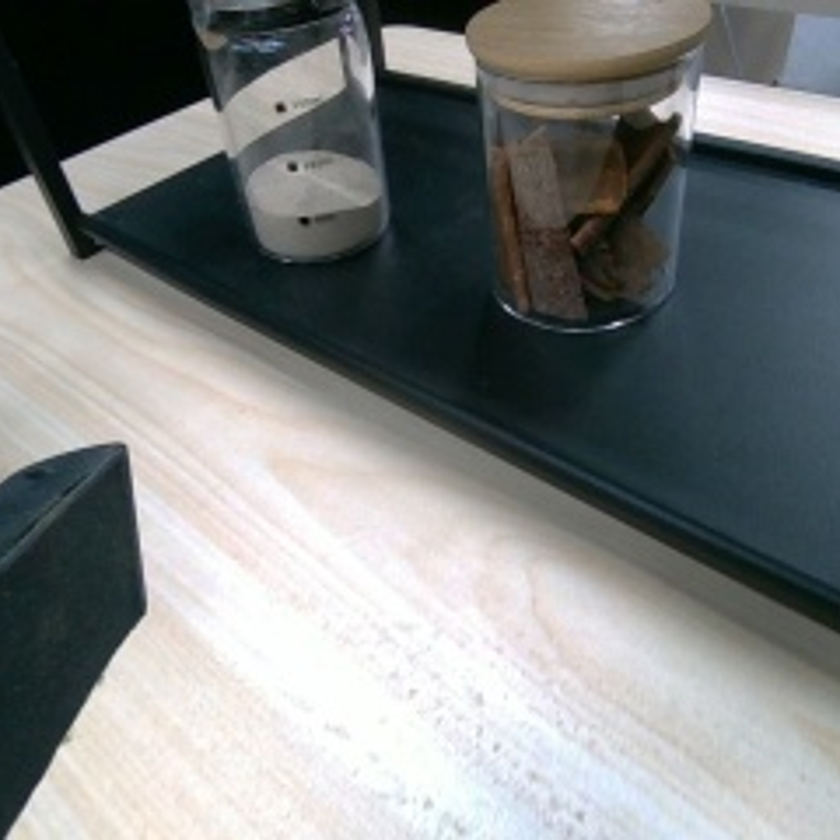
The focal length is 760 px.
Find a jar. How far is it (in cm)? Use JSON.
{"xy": [586, 61], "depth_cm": 19.1}
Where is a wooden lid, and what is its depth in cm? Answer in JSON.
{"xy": [537, 40], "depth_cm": 20.5}
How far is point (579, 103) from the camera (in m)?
0.20
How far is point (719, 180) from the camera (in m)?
0.31
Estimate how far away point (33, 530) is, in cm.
7.2
